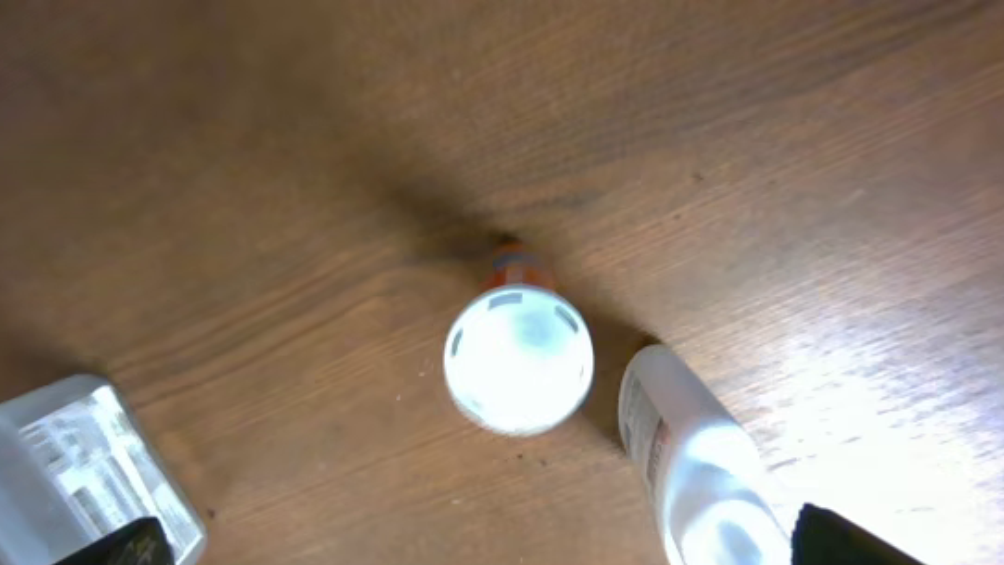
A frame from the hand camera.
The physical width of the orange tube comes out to 34 mm.
